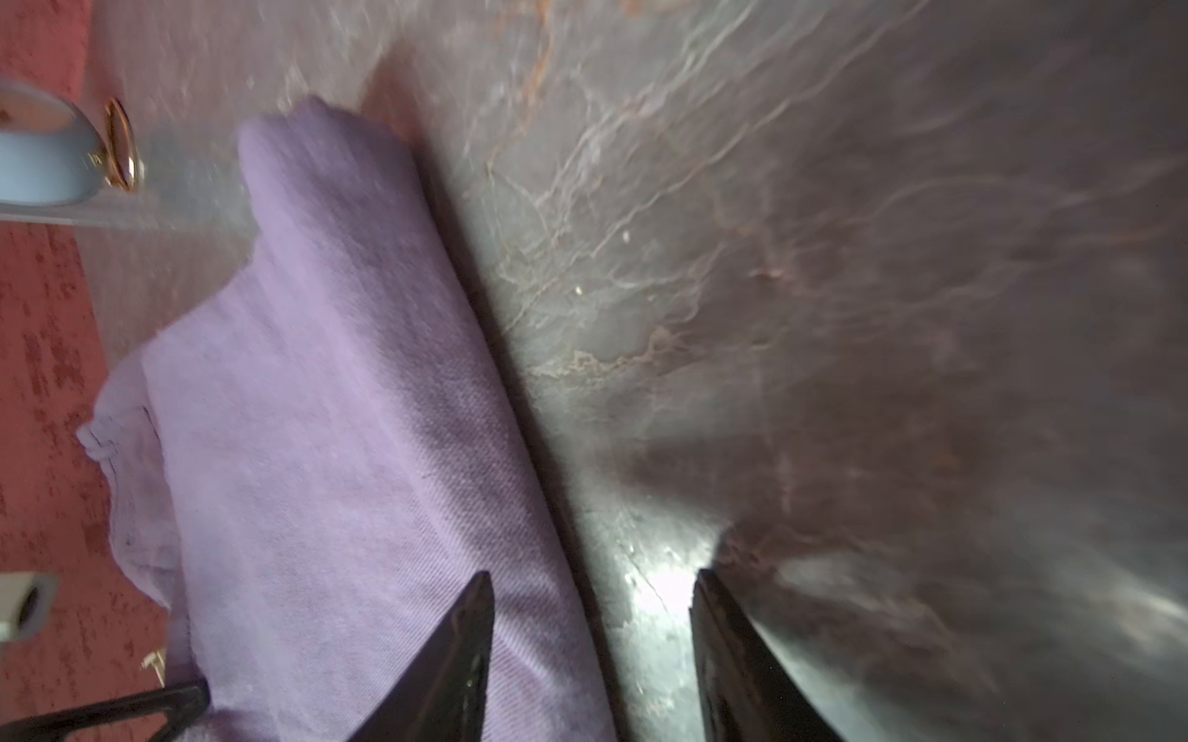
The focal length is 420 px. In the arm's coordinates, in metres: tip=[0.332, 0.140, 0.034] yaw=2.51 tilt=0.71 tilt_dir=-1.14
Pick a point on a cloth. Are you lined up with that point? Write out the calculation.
Cloth: at (302, 439)
Spot straight below the gripper: (628, 554)
Offset right in the image ≈ -0.124 m
Offset up in the image ≈ 0.013 m
Image right, in the arm's axes = (cos(yaw), sin(yaw)) = (cos(2.51), sin(2.51)) = (-0.807, 0.590)
Image up, in the arm's axes = (-sin(yaw), cos(yaw)) = (-0.590, -0.807)
Move = offset right * image right + offset up * image up = -0.124 * (-0.807, 0.590) + 0.013 * (-0.590, -0.807) = (0.092, -0.084) m
Target = tip + move = (0.332, 0.140) + (0.092, -0.084) = (0.424, 0.056) m
Distance to move = sqrt(0.092^2 + (-0.084)^2) = 0.125 m
Lined up (within 0.02 m)? 0.125 >= 0.02, so no
